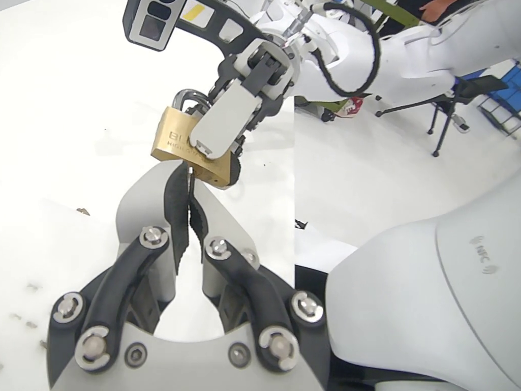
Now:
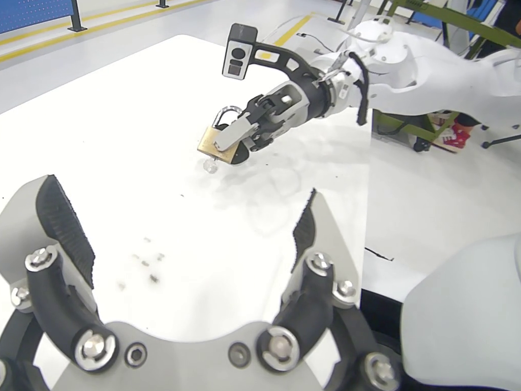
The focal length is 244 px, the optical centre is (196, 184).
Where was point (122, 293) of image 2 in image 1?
[0, 375]
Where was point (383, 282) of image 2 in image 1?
[306, 254]
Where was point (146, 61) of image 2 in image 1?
[32, 16]
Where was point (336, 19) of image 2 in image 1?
out of view
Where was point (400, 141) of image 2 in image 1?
[310, 112]
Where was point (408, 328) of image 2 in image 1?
[334, 309]
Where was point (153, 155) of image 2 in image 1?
[40, 152]
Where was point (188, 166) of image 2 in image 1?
[92, 164]
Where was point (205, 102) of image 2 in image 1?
[113, 75]
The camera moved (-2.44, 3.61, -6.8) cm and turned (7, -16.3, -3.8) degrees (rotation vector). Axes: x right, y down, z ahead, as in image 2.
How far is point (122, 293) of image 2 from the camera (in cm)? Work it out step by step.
In image 1: (0, 375)
Lens distortion: too large to triangulate
Estimated depth ≈ 23.8 cm
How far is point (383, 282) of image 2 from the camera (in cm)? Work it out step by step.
In image 1: (306, 254)
Lens distortion: too large to triangulate
Estimated depth ≈ 56.2 cm
